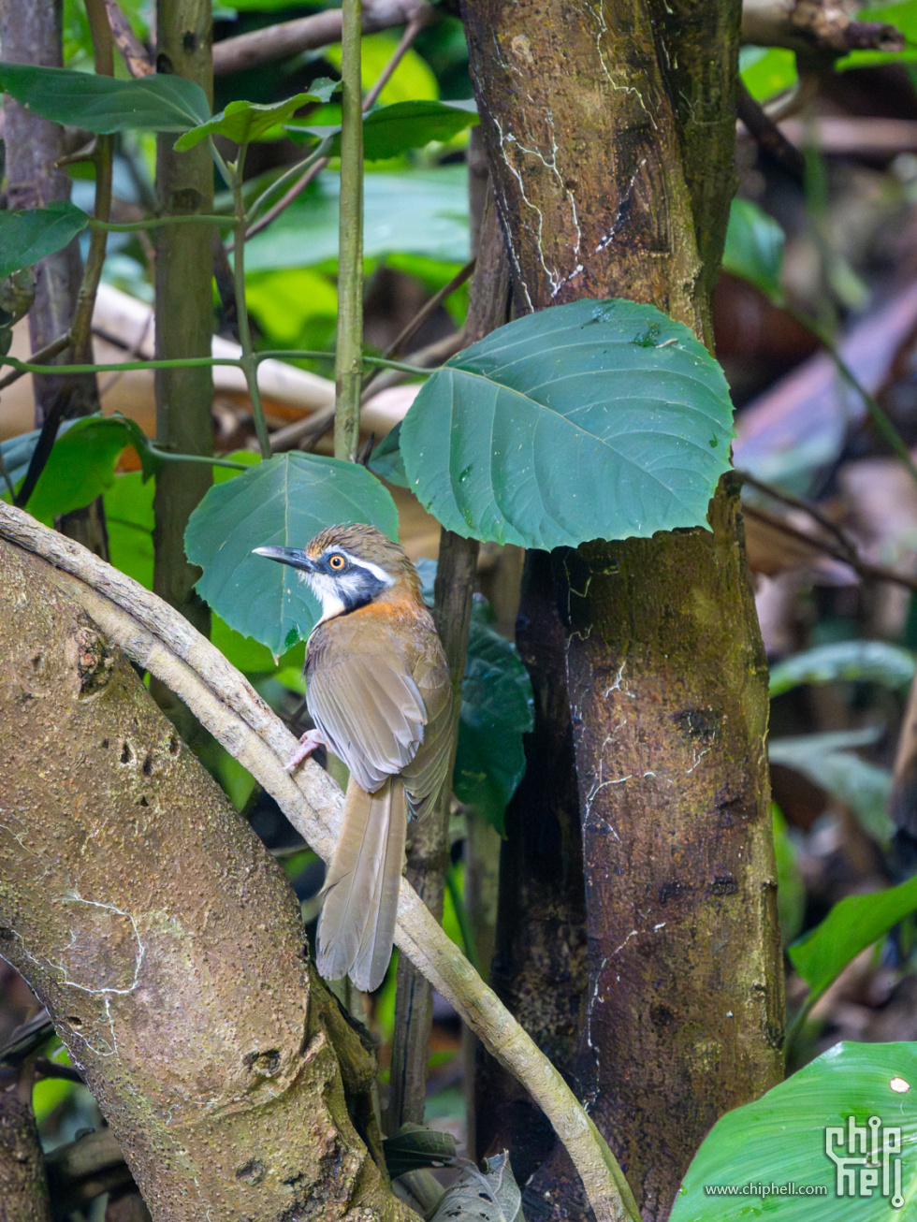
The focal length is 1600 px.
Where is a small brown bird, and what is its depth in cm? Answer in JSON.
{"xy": [370, 731], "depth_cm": 79.5}
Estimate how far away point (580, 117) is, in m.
0.769
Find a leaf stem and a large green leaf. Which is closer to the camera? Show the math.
Leaf stem: pixel (242, 307), depth ≈ 82.2 cm
Large green leaf: pixel (573, 429), depth ≈ 73.6 cm
Compare the depths: 73.6 < 82.2
Closer: large green leaf
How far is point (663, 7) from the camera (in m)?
0.816
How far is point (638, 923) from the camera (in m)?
0.792
